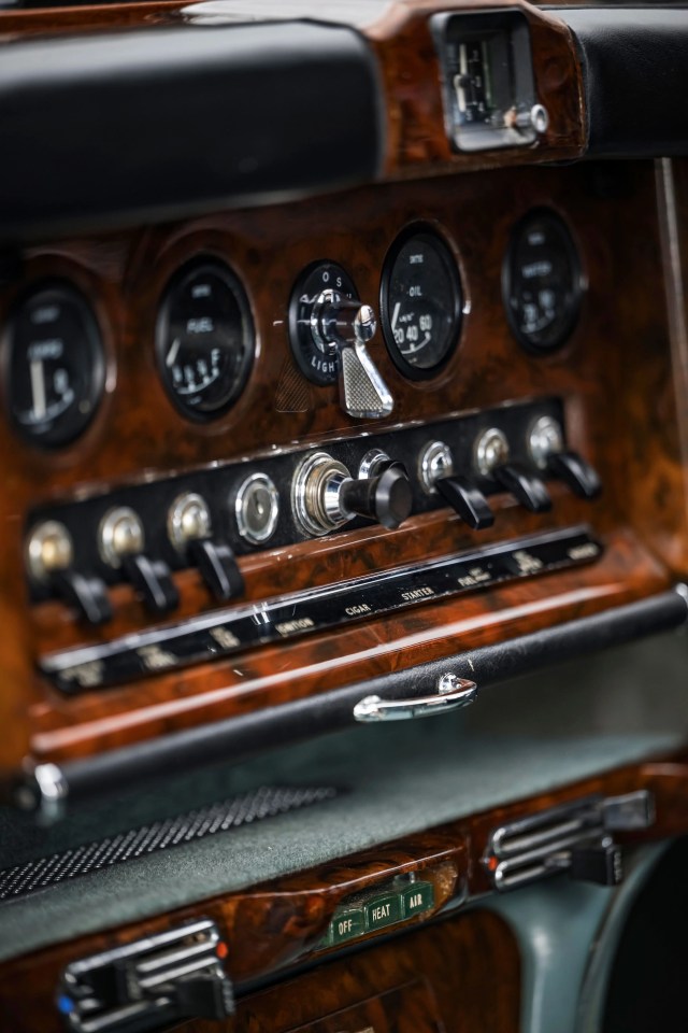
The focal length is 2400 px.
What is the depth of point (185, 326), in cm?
81.0
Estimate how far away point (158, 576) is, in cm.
79.3
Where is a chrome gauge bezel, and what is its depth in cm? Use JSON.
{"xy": [456, 299], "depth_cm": 90.7}
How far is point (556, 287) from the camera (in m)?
0.952
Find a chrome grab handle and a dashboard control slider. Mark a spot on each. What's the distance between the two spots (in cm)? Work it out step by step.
Chrome grab handle: pixel (419, 705), depth ≈ 85.4 cm
Dashboard control slider: pixel (568, 842), depth ≈ 94.3 cm
Difference in the image plane ≈ 8.6 cm
Depth difference = 94.3 - 85.4 = 8.9 cm
Total distance = sqrt(difference in the image plane^2 + depth difference^2) = sqrt(8.6^2 + 8.9^2) = 12.4 cm
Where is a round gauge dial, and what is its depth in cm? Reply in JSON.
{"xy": [204, 339], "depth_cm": 81.9}
